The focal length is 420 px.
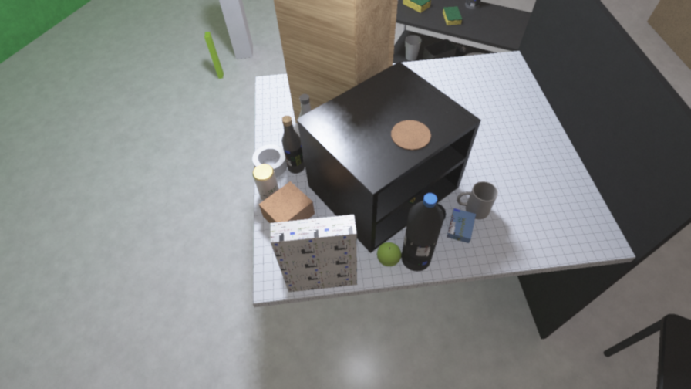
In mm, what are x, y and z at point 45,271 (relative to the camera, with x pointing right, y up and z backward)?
(-1517, -389, -2130)

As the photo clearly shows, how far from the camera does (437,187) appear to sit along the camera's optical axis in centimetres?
136.7

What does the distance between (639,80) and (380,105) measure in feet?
2.297

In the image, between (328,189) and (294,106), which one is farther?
(294,106)

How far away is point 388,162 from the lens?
3.466ft

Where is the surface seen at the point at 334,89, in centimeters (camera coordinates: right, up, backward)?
(-3.5, 33.1, -132.3)

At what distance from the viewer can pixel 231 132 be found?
2643 millimetres

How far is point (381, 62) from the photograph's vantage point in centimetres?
136.7

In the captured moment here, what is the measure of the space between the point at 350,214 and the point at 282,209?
0.694 feet

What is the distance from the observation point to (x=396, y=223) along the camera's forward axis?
1.294 metres

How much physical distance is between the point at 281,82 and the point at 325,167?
0.684m

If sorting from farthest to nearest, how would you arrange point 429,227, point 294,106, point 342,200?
point 294,106
point 342,200
point 429,227

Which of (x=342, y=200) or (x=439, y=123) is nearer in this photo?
(x=439, y=123)

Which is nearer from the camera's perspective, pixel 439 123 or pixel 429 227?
pixel 429 227

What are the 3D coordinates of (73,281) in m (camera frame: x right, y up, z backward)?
(-1.354, -0.432, -2.094)

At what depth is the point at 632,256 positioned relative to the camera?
1226mm

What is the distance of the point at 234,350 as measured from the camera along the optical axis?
6.171 ft

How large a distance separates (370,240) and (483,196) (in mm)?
407

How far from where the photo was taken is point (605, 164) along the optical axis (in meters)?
1.310

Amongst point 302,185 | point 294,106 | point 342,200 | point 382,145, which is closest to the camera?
point 382,145

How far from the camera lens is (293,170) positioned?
1425mm

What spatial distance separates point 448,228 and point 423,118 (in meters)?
0.363

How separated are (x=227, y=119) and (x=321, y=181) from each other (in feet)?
5.434
